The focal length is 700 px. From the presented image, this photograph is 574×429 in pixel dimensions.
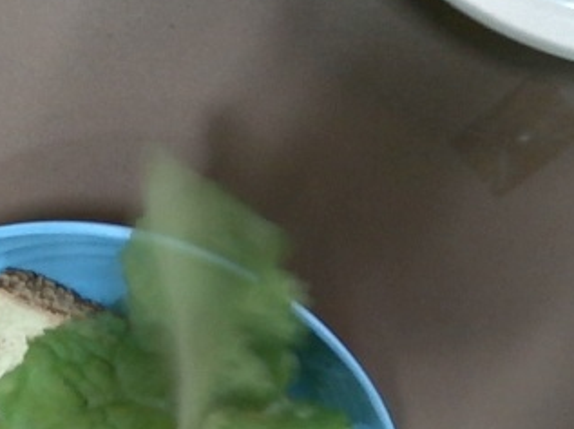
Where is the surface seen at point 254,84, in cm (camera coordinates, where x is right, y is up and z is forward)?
(-0.9, 3.5, 19.4)

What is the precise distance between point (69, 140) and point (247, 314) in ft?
0.25

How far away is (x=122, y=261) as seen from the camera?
0.18 meters

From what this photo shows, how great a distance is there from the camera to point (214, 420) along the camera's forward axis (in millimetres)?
181

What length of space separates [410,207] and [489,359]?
0.06 m

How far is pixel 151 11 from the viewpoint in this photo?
18.7cm

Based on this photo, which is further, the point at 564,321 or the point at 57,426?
the point at 564,321

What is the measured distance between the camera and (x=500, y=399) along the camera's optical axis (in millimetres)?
231

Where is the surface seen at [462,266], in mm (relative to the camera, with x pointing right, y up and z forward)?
(51, -16, 214)

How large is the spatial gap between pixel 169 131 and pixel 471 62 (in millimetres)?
83

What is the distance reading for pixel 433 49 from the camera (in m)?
0.19

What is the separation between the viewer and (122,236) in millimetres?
184

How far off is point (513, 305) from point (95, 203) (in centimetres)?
13.0

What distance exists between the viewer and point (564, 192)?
0.670 feet

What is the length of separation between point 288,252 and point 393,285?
34mm

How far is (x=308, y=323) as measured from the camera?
18.9 cm

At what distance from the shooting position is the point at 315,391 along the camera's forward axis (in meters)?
0.21

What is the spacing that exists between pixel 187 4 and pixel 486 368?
0.469 ft

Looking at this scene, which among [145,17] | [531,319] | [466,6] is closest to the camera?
[466,6]

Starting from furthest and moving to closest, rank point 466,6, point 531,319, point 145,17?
point 531,319, point 145,17, point 466,6

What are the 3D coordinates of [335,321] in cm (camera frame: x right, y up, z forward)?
(1.5, -3.4, 22.1)

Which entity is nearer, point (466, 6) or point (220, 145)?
point (466, 6)

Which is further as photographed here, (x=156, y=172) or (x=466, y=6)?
(x=156, y=172)
